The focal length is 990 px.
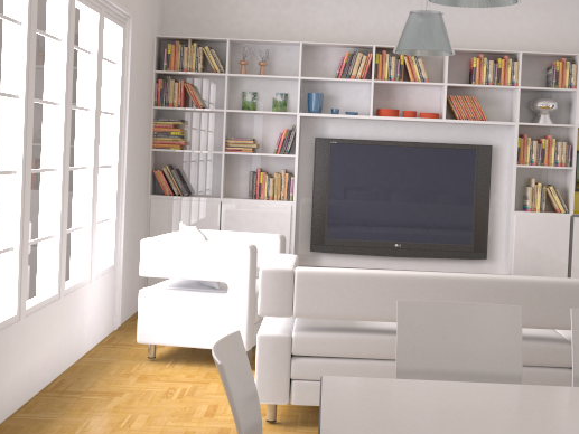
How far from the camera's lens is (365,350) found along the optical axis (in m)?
5.30

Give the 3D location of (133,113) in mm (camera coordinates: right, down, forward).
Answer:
(-1291, -862, 8270)

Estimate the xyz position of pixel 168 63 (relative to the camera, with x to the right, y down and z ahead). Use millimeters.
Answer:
(-1109, -1415, 9113)

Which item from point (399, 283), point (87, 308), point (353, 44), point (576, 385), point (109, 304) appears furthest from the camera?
point (353, 44)

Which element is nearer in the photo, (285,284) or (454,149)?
(285,284)

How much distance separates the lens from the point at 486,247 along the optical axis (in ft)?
30.4

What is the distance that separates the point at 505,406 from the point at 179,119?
6.72 m

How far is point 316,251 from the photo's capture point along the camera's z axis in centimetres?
933

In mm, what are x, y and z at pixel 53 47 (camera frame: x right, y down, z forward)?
(-1420, -1022, 5992)

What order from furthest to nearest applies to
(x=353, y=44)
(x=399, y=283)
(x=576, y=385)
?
1. (x=353, y=44)
2. (x=399, y=283)
3. (x=576, y=385)

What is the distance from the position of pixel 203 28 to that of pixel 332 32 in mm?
1223

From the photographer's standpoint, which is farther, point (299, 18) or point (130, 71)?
point (299, 18)

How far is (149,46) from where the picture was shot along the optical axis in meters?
8.81

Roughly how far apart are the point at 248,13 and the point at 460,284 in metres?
4.89

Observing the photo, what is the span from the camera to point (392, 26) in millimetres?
9323

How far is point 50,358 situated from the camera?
6.14 m

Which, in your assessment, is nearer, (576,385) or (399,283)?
(576,385)

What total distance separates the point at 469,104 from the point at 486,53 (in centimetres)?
54

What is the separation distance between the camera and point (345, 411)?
2.93 meters

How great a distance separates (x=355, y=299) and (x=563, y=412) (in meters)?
2.33

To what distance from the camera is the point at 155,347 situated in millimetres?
6874

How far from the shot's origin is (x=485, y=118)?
903cm

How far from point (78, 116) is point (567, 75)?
15.1 feet
